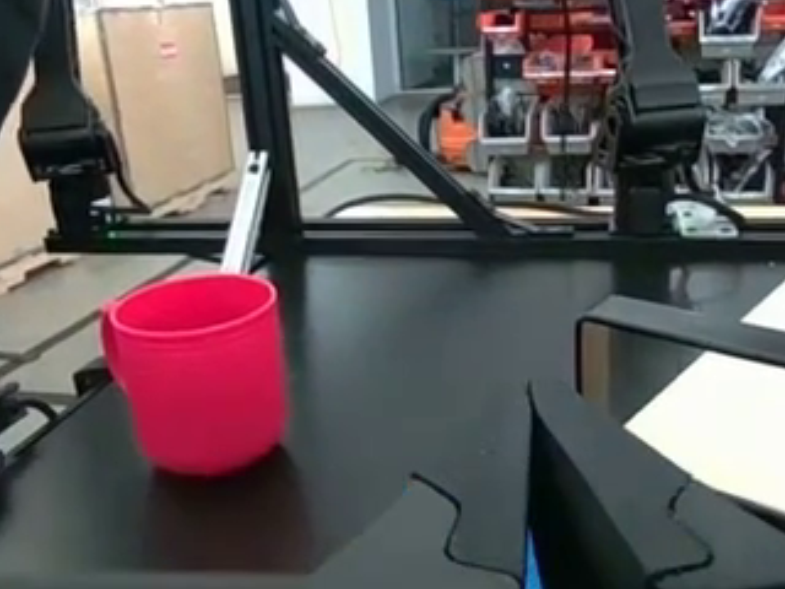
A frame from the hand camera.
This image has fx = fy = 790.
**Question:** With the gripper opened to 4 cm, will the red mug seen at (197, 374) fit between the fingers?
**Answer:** No.

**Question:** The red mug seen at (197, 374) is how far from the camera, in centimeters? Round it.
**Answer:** 40

